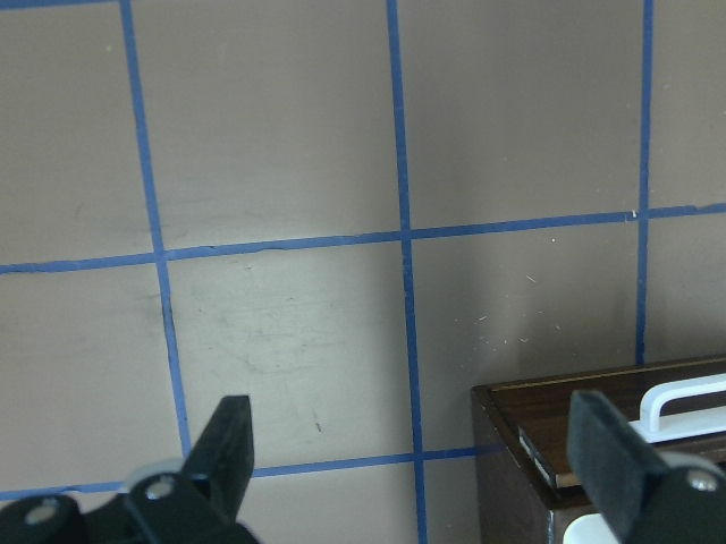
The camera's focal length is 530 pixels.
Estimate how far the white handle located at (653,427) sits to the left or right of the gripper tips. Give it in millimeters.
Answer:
Something like 195 millimeters right.
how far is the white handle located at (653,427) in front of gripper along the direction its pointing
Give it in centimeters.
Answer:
Something like 22 centimeters.
